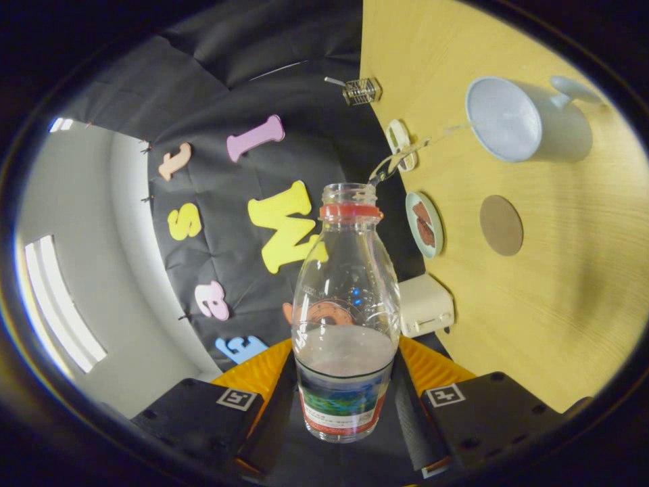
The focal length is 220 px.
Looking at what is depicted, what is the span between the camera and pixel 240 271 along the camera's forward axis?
39.87 inches

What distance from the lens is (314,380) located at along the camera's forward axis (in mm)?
94

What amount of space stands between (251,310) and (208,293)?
11.73 inches

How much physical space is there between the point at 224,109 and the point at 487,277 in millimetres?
1324

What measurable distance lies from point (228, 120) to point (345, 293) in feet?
3.89

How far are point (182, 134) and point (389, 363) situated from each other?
57.92 inches

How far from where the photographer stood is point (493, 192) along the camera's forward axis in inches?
9.01

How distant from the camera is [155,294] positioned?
132.3 cm

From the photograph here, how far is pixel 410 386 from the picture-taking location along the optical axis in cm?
7.3

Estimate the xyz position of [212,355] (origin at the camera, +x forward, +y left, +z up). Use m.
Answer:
(1.217, 0.804, -0.877)

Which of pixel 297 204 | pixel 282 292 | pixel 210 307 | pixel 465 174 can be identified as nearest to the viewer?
pixel 465 174

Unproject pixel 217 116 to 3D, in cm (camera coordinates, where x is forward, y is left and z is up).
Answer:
(88.3, 58.1, 77.0)

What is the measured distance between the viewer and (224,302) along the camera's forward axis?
42.51 inches

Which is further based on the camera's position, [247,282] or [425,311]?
[247,282]

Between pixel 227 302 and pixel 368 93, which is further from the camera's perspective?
pixel 227 302

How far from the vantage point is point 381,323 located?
9.3 cm

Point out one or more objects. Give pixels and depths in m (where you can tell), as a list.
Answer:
- bottle (345, 318): 0.091 m
- cup (514, 122)

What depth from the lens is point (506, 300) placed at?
26.2 cm
